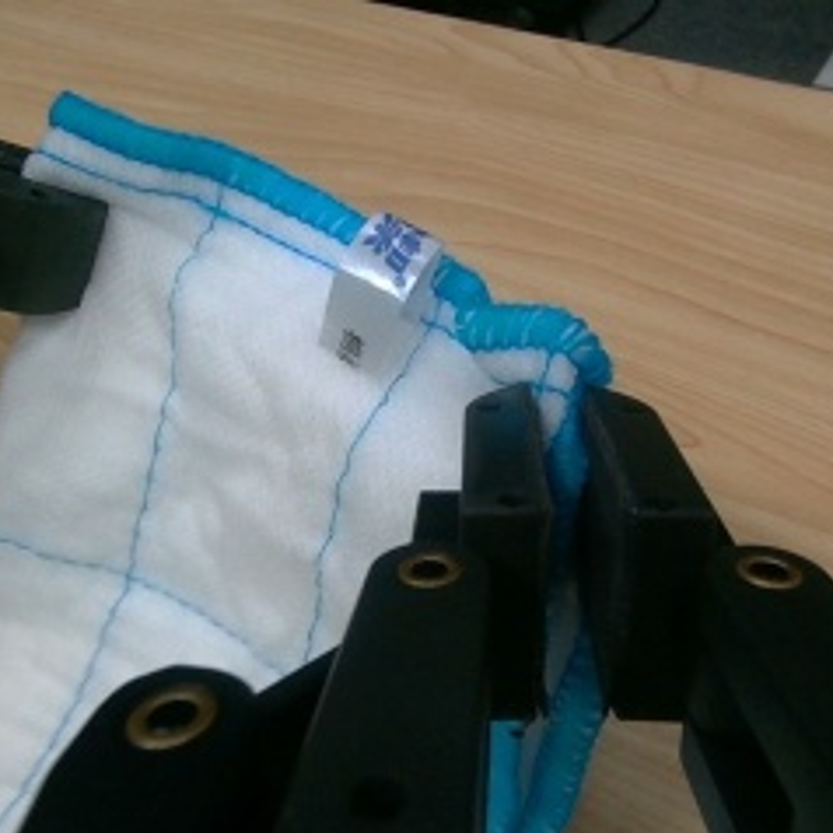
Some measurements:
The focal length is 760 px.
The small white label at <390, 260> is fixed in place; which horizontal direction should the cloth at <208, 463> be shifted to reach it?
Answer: right
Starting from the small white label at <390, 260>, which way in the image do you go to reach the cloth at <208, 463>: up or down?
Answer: down
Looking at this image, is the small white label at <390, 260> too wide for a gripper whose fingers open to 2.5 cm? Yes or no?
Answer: No.
